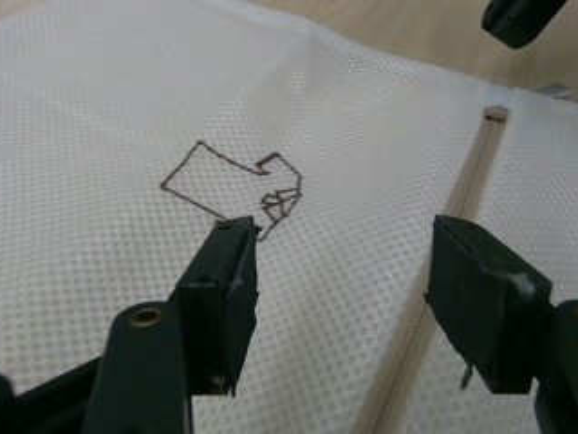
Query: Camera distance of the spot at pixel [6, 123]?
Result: It's roughly 21.9 centimeters from the lens.
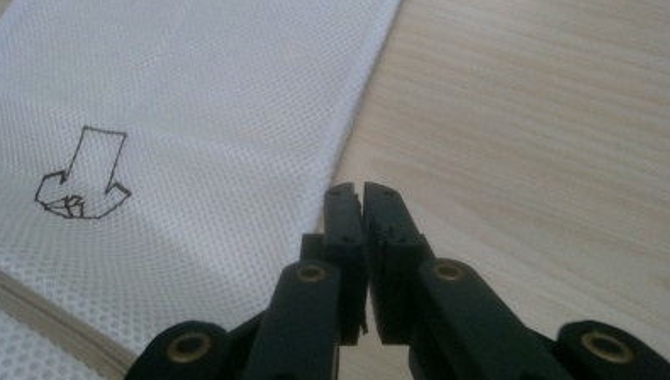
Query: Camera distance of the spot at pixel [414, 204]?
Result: It's roughly 20.1 centimeters from the lens.
